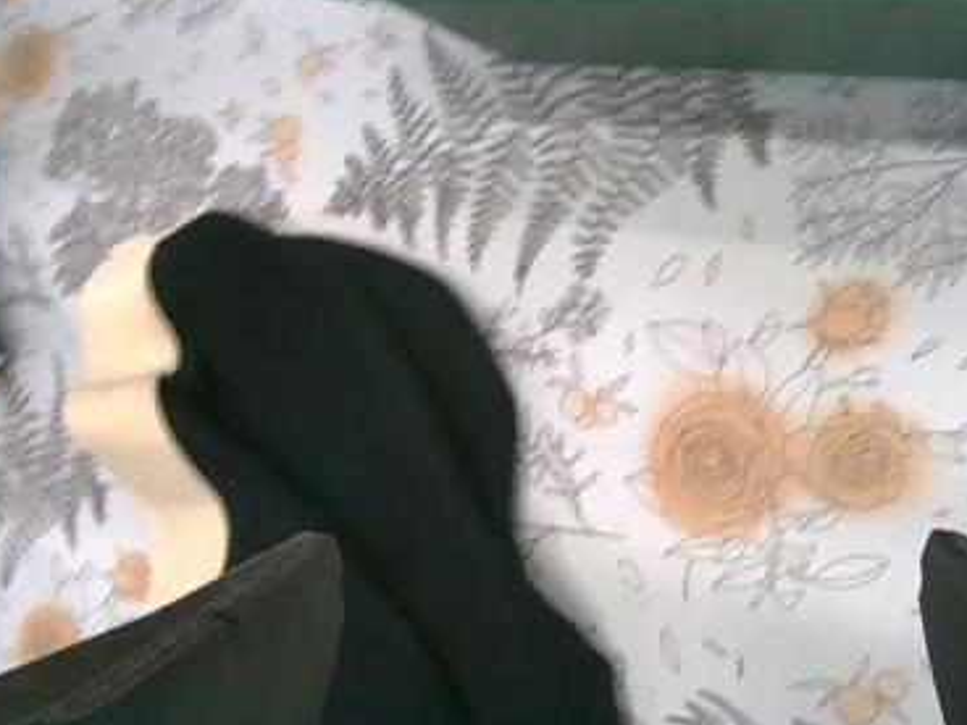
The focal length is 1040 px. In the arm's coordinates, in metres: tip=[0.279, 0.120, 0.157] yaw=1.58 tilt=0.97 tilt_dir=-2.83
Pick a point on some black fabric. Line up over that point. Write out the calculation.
Black fabric: at (337, 397)
Where the gripper would land: (854, 511)
Gap right in the image ≈ -0.162 m
Gap up in the image ≈ 0.033 m
Image right, in the arm's axes = (cos(yaw), sin(yaw)) = (cos(1.58), sin(1.58)) = (-0.009, 1.000)
Image up, in the arm's axes = (-sin(yaw), cos(yaw)) = (-1.000, -0.009)
Move = gap right * image right + gap up * image up = -0.162 * (-0.009, 1.000) + 0.033 * (-1.000, -0.009) = (-0.032, -0.162) m
New position = tip + move = (0.279, 0.120) + (-0.032, -0.162) = (0.247, -0.042) m
Distance to move = sqrt((-0.032)^2 + (-0.162)^2) = 0.165 m
Lined up before moving (within 0.02 m)? 0.165 >= 0.02, so no
